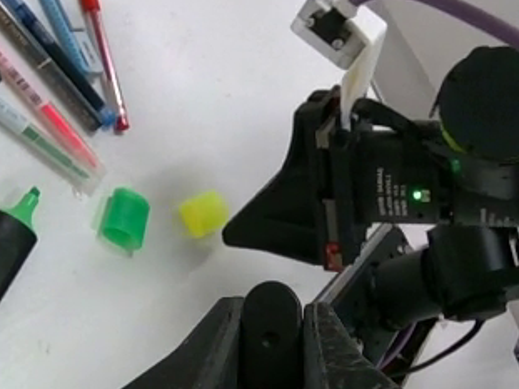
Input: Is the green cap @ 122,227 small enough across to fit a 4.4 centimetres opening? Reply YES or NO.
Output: YES.
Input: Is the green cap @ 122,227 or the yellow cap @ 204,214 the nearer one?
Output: The green cap.
